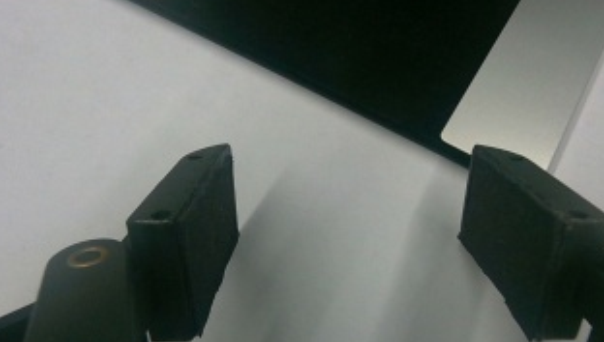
Question: Tell me the distance from the camera to the spot at (438, 124). Round it.
Answer: 5 inches

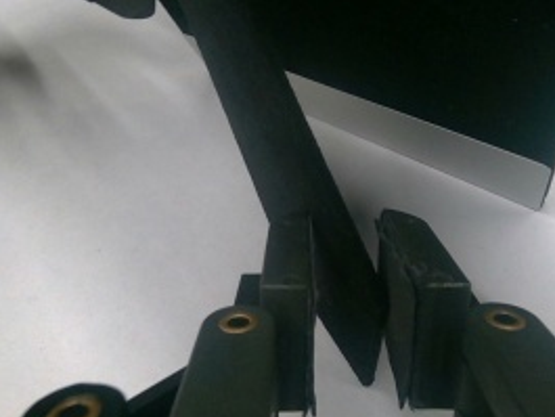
Question: Tell me the distance from the camera to the spot at (306, 63). Round it.
Answer: 6 inches

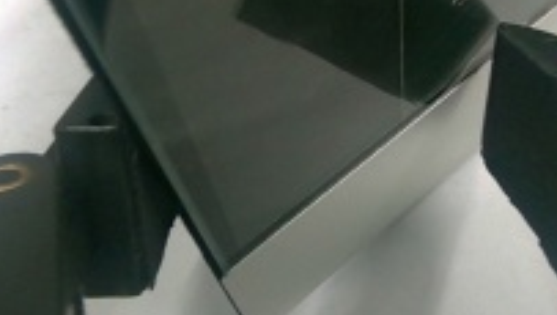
Question: Tell me the distance from the camera to the spot at (476, 275). Round it.
Answer: 5 inches

